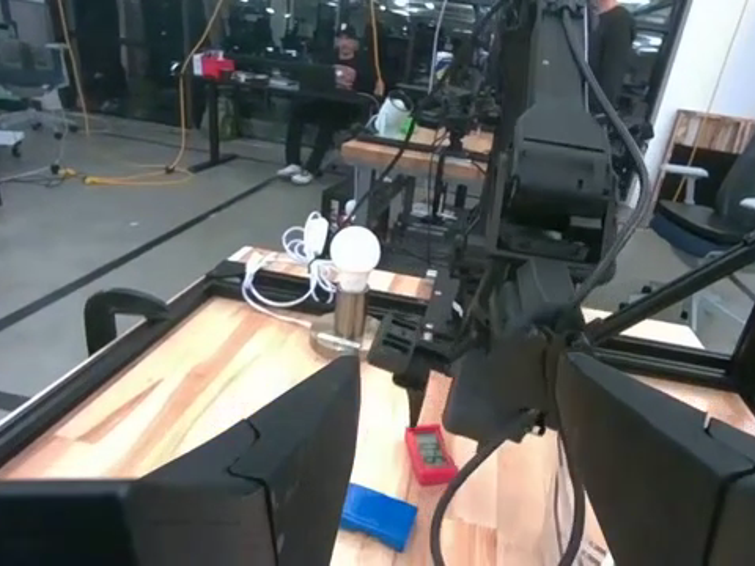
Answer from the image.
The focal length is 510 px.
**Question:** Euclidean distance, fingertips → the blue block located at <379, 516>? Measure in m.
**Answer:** 0.335 m

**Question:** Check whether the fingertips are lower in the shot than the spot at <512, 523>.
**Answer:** no

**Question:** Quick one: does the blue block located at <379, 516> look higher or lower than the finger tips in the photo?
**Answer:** lower

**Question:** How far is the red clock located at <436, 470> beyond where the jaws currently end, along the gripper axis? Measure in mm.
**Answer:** 277 mm

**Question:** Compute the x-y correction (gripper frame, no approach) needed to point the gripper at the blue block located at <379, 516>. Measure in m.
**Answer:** left by 0.043 m, then down by 0.251 m

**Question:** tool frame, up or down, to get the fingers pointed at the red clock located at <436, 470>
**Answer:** down

